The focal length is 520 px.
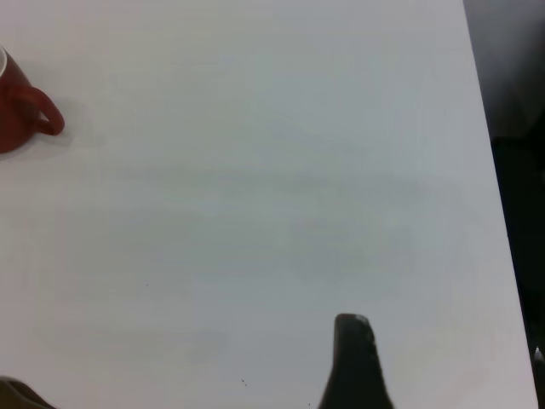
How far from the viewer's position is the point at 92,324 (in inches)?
18.39

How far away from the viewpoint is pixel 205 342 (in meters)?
0.463

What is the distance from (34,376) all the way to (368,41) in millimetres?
520

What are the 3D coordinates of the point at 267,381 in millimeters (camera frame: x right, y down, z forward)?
(0, 149, 449)

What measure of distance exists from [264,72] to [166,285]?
28.6 cm

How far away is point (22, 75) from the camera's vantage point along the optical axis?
1.671 ft

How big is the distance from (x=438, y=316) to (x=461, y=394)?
2.73 inches

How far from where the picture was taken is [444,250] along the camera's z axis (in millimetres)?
515

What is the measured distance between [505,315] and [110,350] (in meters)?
0.360

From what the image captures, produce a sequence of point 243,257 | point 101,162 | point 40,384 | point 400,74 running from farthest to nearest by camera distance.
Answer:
point 400,74, point 101,162, point 243,257, point 40,384

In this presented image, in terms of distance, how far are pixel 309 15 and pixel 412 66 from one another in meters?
0.148

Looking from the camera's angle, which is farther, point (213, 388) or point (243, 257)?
point (243, 257)

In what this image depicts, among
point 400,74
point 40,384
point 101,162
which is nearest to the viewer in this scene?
point 40,384

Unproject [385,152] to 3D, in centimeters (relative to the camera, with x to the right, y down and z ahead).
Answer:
(12.9, -6.1, 57.0)

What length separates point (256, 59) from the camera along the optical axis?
0.630 metres

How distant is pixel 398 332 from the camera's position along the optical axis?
1.553 feet

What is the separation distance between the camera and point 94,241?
19.93 inches

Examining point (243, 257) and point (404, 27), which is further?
point (404, 27)

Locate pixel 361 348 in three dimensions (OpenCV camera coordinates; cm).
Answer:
(1.9, 2.9, 10.7)

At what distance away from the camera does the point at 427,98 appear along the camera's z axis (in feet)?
1.998

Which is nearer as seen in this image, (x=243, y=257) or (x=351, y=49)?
(x=243, y=257)

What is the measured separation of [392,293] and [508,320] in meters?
0.107

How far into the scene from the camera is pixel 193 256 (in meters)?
0.502
